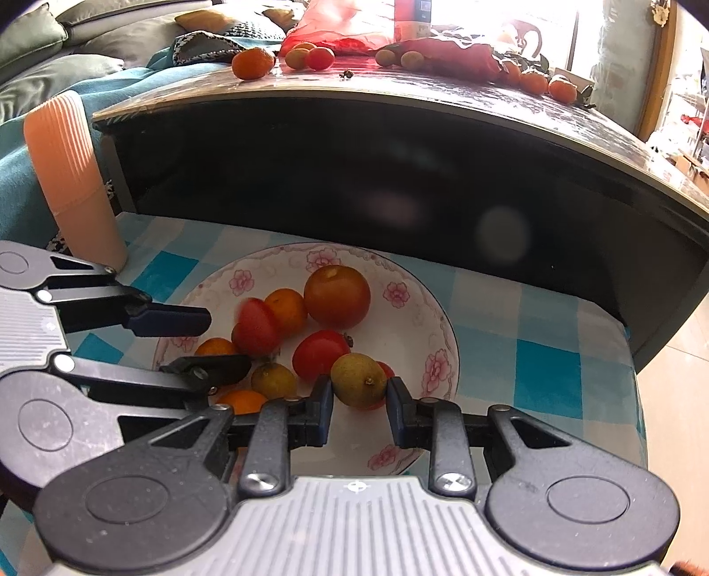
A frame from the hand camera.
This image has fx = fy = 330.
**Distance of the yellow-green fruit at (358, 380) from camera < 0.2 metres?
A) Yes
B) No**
A) Yes

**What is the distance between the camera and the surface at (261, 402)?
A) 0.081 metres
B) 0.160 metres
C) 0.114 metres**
B) 0.160 metres

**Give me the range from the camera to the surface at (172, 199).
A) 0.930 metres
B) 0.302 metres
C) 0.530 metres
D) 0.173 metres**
B) 0.302 metres

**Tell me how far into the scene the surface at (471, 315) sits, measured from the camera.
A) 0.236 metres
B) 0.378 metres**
A) 0.236 metres

